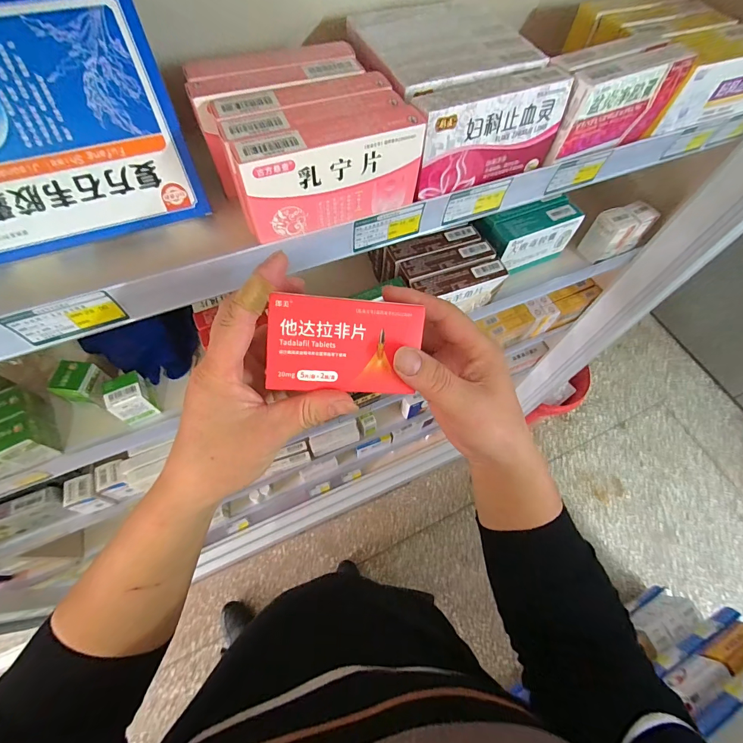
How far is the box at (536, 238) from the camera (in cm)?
55.8
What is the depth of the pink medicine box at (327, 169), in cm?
28.1
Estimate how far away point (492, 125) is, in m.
0.300
